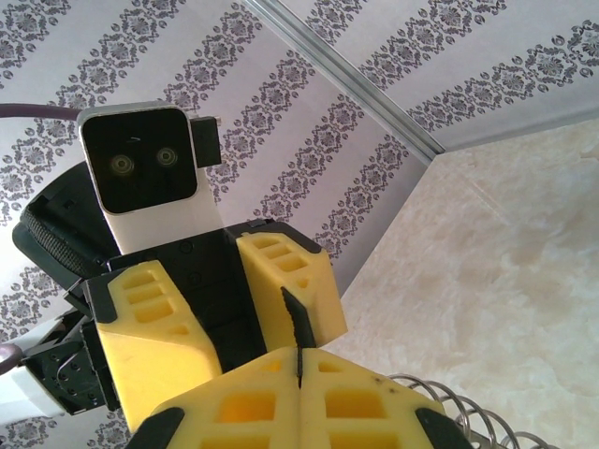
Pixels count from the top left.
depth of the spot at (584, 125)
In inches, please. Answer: Approx. 18.0 inches
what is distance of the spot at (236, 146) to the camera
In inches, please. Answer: Approx. 28.6 inches
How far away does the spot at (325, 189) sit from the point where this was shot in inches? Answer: Approx. 30.5 inches
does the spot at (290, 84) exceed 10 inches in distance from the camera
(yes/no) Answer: Yes
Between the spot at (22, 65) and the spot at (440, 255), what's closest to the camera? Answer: The spot at (440, 255)
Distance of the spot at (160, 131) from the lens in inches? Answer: Approx. 6.1 inches
